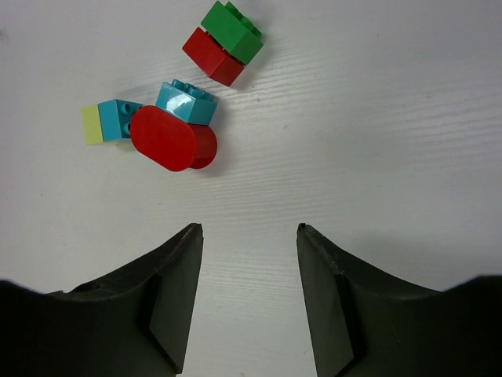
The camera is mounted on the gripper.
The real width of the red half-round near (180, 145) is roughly four centimetres.
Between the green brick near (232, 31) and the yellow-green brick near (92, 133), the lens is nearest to the green brick.
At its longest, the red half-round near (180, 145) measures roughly seven centimetres.
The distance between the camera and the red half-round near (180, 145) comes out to twenty-two centimetres.
